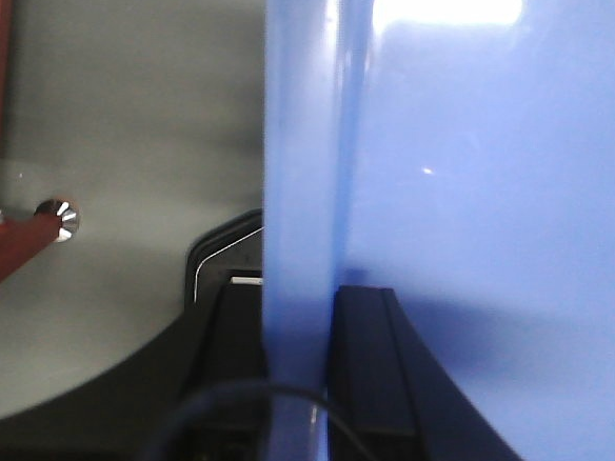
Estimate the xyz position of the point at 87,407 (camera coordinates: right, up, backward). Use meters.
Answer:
(-0.029, -0.023, -0.069)

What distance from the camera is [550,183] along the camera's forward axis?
0.456ft

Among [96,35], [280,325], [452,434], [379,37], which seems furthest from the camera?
[96,35]

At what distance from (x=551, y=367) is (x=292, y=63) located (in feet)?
0.387

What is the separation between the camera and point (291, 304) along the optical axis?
0.105 metres

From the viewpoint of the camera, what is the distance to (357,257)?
0.140 m

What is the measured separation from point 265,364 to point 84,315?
2.993 ft

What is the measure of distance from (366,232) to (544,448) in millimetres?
89

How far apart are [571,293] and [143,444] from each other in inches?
4.97

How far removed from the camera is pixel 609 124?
5.45 inches

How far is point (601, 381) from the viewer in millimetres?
160

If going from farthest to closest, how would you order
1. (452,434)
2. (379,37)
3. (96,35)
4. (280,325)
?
(96,35) > (379,37) > (280,325) > (452,434)

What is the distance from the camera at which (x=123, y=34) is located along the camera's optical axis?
95.1 centimetres

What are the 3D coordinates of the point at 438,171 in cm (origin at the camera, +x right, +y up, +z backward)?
(3.4, 1.5, -13.6)

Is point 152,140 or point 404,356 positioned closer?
point 404,356

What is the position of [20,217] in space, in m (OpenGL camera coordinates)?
(-0.533, 0.025, -0.956)

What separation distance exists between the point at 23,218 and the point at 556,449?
0.997 meters

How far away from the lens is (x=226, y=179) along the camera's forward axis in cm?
98.0

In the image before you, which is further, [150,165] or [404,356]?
[150,165]

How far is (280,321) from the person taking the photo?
0.338ft

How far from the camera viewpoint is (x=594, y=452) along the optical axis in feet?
0.547

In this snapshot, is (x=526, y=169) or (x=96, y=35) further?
(x=96, y=35)

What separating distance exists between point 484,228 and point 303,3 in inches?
3.15
